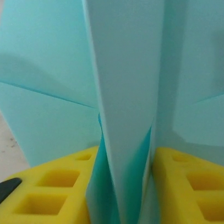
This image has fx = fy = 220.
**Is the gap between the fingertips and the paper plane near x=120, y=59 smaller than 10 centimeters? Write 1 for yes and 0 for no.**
1

